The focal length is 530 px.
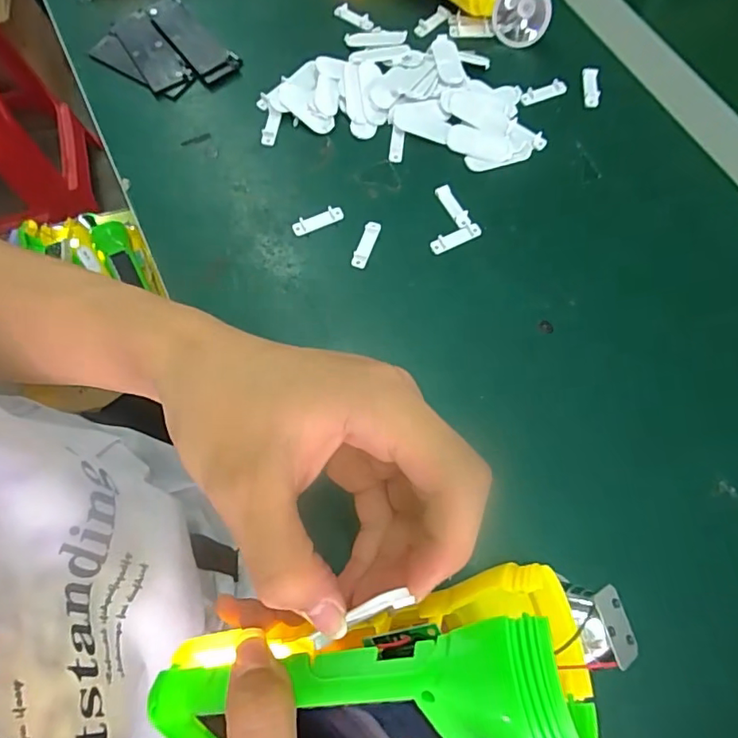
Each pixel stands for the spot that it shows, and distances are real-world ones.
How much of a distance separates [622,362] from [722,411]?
64 mm

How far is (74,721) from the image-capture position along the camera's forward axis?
23.3 cm

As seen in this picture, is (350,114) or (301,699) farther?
(350,114)

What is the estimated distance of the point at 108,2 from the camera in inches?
18.31

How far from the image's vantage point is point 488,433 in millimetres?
338

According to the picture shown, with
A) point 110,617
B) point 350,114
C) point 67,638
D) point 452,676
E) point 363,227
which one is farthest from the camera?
point 350,114

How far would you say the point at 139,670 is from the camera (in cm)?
29.6

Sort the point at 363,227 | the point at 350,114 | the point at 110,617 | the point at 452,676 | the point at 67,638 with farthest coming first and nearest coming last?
the point at 350,114 → the point at 363,227 → the point at 110,617 → the point at 67,638 → the point at 452,676

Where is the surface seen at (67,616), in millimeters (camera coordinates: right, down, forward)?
(-141, 116, 249)

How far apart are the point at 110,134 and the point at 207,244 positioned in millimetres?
137

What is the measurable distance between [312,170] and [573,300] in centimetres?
21.1

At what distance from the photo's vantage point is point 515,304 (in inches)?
13.90

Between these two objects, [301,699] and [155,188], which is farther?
[155,188]

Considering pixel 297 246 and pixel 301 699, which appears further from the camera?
pixel 297 246

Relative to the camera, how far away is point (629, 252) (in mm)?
369

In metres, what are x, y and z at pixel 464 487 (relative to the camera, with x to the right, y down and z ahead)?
(0.028, 0.035, 0.158)

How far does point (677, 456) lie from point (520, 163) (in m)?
0.23

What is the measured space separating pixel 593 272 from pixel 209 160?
0.963ft

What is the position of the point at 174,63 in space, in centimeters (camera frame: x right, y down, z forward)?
(-15.9, -25.0, 43.4)

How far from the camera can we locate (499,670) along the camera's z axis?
0.16 m

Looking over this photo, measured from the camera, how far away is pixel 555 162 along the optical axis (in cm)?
39.5

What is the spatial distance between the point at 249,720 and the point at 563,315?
0.944ft

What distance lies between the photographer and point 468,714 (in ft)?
0.52
